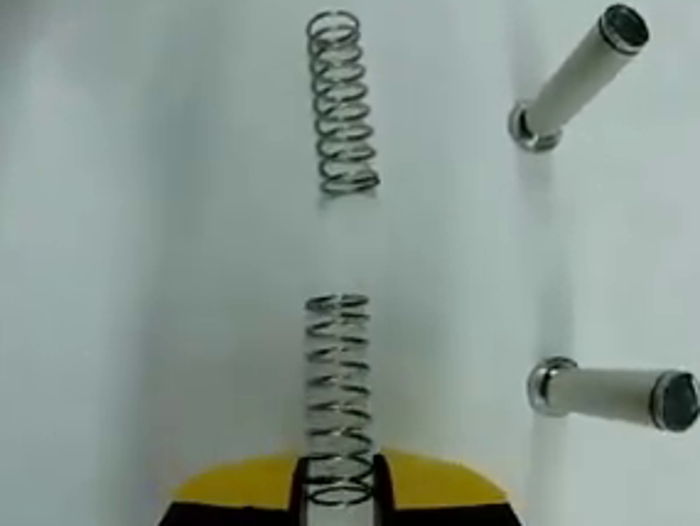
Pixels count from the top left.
The loose spring is how far from the camera? I need it in cm. Leave out the unit.
=> 14.6
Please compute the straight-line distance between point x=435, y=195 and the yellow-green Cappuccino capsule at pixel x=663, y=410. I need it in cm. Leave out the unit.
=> not in this picture
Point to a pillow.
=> pillow not visible
Locate a held spring and estimate the distance from the camera (cm).
=> x=340, y=374, 13.5 cm
Work out how far point x=571, y=210 is from point x=359, y=355. I need it in cm. Leave out the unit.
=> 7.6
